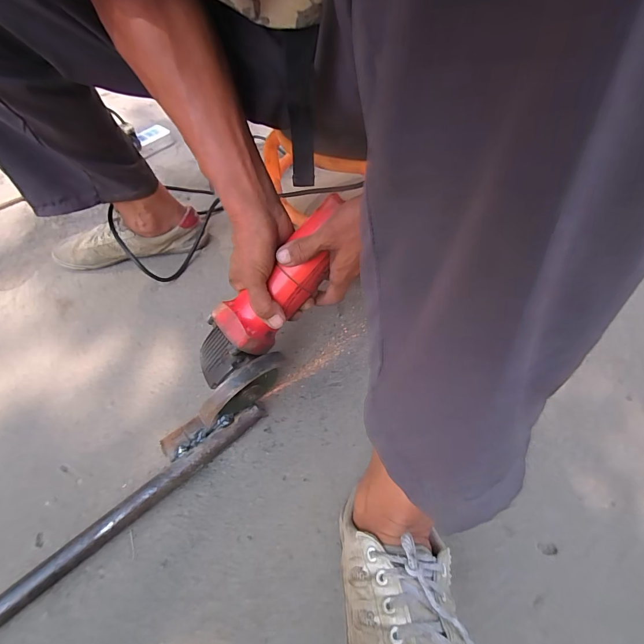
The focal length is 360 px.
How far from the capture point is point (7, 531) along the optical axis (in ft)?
1.280

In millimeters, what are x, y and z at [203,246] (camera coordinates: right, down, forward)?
(-225, -143, 676)

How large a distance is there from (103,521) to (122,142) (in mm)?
470

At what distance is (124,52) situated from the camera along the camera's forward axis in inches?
12.79

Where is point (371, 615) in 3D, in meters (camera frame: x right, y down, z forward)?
(0.033, 0.198, 0.241)

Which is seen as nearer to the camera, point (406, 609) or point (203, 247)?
point (406, 609)

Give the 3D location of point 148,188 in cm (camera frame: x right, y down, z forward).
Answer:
(-26.6, -20.6, 54.9)

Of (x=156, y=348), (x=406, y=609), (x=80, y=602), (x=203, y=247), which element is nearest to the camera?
(x=406, y=609)

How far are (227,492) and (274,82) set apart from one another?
0.469 metres

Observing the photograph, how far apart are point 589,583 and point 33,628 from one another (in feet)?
1.759

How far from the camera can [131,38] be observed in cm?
31.6

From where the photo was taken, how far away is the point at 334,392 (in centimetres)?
48.0

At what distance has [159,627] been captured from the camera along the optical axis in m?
0.340

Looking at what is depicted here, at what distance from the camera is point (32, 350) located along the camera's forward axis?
0.546 m

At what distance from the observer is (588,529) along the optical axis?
375 millimetres

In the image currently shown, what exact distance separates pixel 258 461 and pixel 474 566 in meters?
0.254

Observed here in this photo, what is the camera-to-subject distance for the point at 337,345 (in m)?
0.519

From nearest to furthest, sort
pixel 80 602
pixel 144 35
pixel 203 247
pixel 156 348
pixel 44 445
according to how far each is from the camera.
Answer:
pixel 144 35, pixel 80 602, pixel 44 445, pixel 156 348, pixel 203 247

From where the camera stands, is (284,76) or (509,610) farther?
(284,76)

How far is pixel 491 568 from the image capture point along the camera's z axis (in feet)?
1.179

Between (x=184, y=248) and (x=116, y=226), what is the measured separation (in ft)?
0.365

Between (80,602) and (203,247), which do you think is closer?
(80,602)

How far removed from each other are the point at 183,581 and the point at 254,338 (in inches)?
10.03
